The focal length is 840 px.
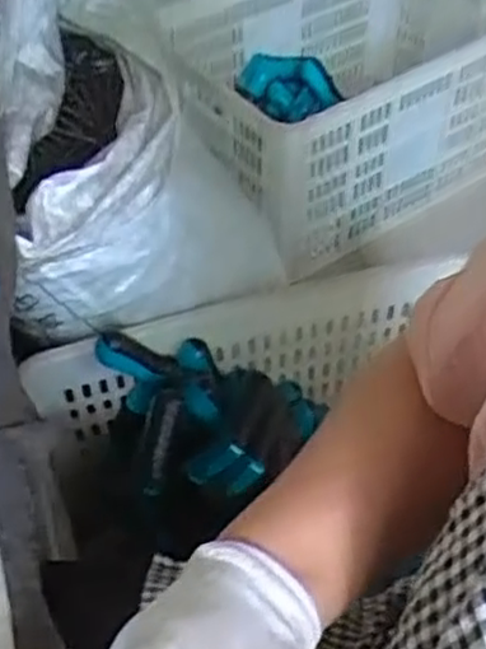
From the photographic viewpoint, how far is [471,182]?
164.7 centimetres

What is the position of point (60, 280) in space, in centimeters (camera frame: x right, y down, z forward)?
(-20.6, -4.9, 96.1)

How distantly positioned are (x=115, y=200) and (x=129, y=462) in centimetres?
35.6

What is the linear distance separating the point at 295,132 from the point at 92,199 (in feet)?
1.617

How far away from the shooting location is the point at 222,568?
37.5 centimetres

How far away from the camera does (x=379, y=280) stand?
105.3 centimetres

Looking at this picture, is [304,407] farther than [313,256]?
No

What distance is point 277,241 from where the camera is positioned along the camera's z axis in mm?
1405

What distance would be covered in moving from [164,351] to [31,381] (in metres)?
0.158

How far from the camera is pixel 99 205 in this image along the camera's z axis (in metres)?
0.847

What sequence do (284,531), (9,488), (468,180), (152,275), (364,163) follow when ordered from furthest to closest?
(468,180) → (364,163) → (152,275) → (9,488) → (284,531)

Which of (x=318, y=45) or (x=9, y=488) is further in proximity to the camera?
(x=318, y=45)

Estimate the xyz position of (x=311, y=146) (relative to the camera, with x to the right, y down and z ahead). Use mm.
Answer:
(103, -268, 1302)

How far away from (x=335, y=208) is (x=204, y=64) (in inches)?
13.36

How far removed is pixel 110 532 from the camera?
1.021m

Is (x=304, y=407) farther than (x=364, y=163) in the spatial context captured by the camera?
No

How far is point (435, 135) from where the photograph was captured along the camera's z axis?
1.482 metres

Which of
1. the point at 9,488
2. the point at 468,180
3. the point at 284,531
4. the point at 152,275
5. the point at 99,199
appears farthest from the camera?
the point at 468,180

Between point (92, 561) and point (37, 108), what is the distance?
524 millimetres

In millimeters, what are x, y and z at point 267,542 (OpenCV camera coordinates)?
(12, 105, 399)

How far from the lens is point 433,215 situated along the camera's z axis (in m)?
1.641

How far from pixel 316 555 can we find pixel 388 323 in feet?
2.414

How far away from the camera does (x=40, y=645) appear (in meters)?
0.475
